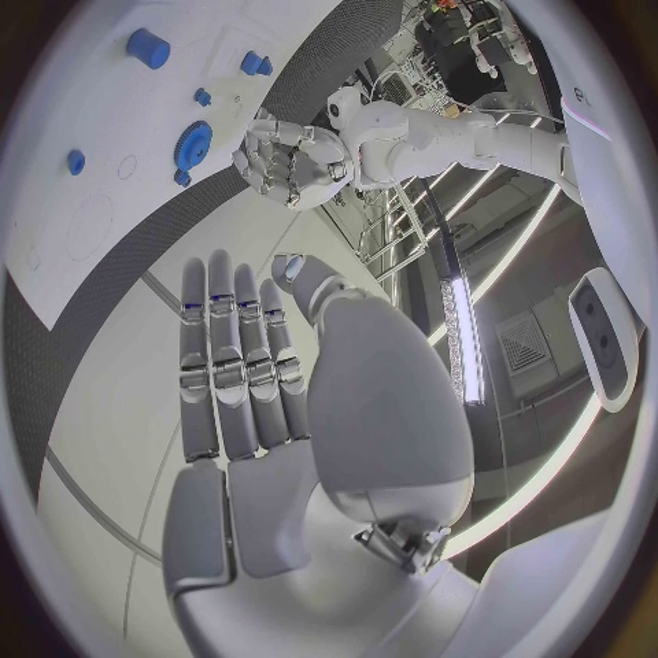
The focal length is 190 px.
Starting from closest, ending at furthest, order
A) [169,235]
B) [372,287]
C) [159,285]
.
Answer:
[169,235] < [159,285] < [372,287]

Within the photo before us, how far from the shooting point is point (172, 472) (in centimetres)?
86.3

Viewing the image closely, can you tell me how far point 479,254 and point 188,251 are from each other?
10.247 feet

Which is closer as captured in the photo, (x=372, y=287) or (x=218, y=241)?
(x=218, y=241)

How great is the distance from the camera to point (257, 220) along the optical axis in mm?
1074

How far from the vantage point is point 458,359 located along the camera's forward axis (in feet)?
1.634

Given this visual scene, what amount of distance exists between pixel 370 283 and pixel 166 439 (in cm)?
162.3

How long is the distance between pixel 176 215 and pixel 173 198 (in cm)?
5.5

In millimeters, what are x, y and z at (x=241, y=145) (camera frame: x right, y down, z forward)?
(-165, -301, 287)

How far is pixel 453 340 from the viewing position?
52.1cm

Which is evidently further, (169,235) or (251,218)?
(251,218)

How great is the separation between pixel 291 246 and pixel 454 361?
3.400ft

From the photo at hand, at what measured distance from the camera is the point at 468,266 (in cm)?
201.3

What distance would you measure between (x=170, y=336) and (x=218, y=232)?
1.960 ft

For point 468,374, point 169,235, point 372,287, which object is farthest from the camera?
point 372,287

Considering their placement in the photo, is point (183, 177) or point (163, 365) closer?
point (183, 177)

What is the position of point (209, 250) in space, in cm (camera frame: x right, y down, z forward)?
(-69.0, -38.5, 96.7)

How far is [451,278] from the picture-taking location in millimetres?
546

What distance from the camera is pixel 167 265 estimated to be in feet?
2.849

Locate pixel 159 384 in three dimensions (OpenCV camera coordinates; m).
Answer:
(-1.013, 0.278, 0.872)

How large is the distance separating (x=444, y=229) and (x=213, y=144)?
2.385 ft

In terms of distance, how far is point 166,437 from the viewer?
0.870 metres

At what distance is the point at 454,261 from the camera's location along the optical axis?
21.72 inches
